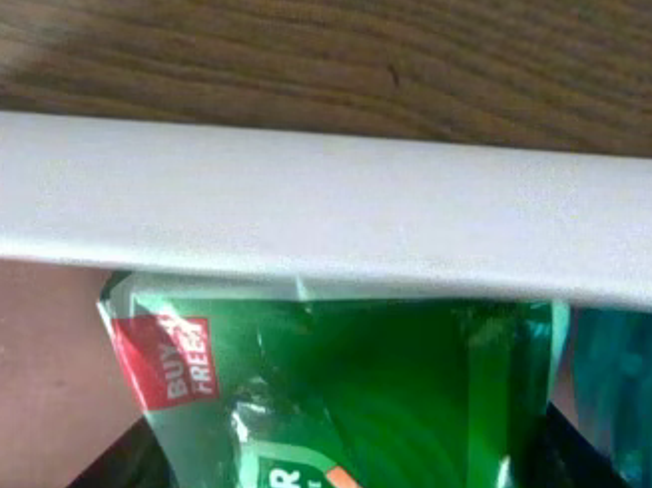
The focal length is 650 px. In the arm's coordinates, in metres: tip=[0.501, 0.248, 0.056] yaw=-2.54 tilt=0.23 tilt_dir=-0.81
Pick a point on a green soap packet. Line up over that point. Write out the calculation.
Green soap packet: at (343, 419)
Where the gripper would land: (315, 434)
Gap right in the picture ≈ 0.004 m
Gap up in the picture ≈ 0.015 m
Picture right, in the arm's axes = (cos(yaw), sin(yaw)) = (cos(-2.54), sin(-2.54)) = (-0.824, -0.566)
Picture up, in the arm's axes = (-sin(yaw), cos(yaw)) = (0.566, -0.824)
Move = gap right × picture right + gap up × picture up = 0.004 × (-0.824, -0.566) + 0.015 × (0.566, -0.824) = (0.005, -0.015) m
Goal = tip + move = (0.501, 0.248) + (0.005, -0.015) = (0.506, 0.233) m
Length of the move = √(0.005² + (-0.015)²) = 0.016 m
Lined up already (within 0.02 m)? 0.016 < 0.02, so yes
